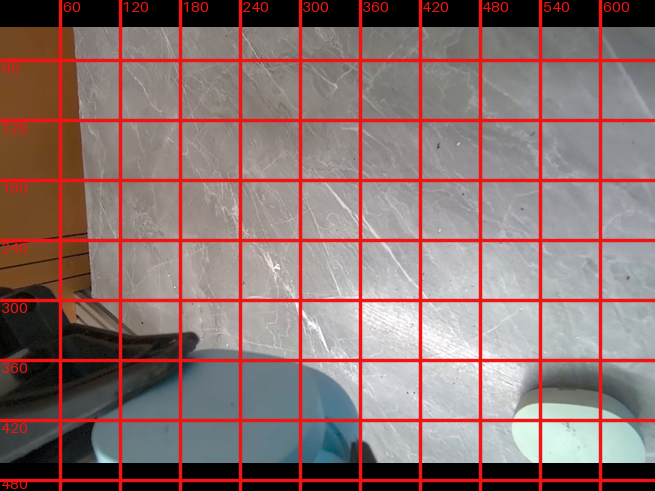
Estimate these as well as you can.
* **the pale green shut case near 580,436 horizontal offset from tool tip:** Right: 13.9 cm
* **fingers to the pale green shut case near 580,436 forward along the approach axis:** 6.3 cm
